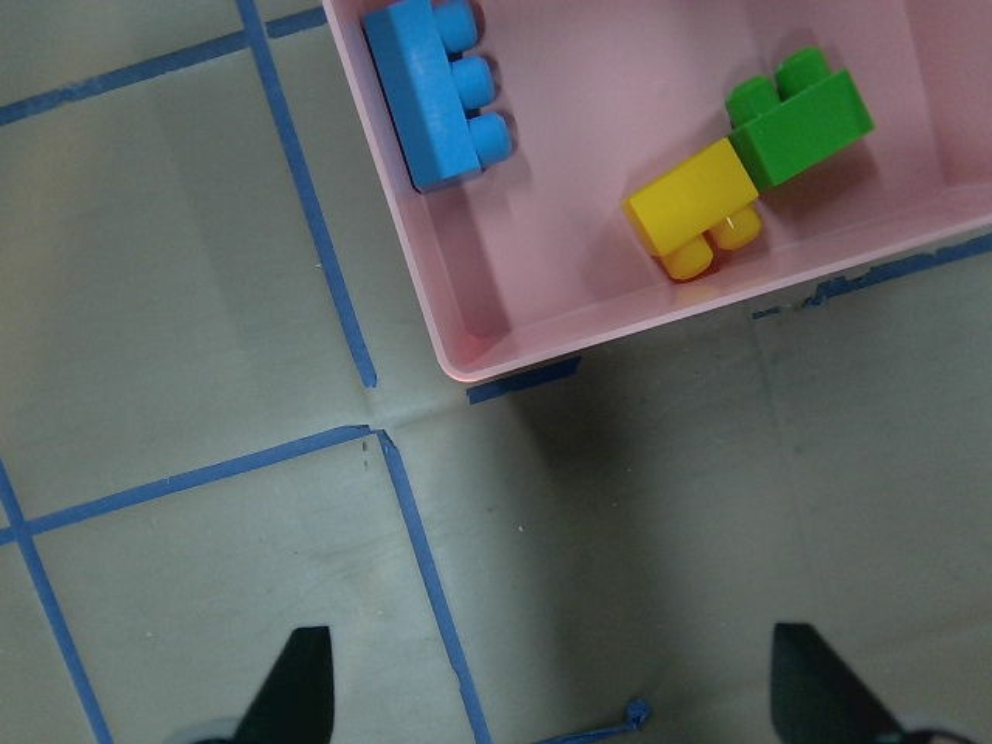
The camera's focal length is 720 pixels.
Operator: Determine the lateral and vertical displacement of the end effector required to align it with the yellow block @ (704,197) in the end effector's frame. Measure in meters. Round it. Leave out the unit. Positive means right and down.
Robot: (+0.10, -0.13)
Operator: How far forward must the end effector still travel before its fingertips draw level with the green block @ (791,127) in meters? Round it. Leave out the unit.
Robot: 0.25
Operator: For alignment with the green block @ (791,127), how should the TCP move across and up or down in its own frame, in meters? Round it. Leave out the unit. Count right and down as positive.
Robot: (+0.14, -0.17)
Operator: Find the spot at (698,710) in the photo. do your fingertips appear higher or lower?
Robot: higher
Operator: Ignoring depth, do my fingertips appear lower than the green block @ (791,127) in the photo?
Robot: yes
